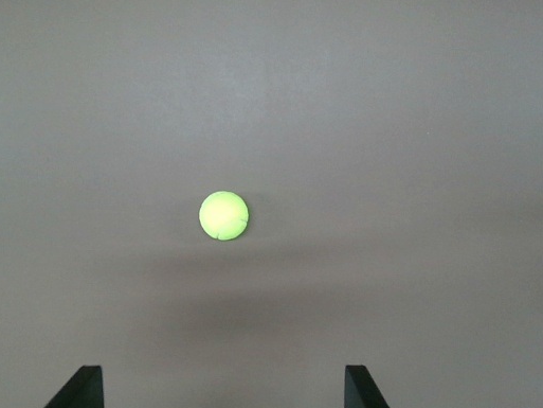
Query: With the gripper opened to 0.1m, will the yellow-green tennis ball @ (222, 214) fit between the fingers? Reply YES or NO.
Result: YES.
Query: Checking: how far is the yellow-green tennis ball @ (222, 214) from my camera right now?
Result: It's roughly 54.2cm from the lens.
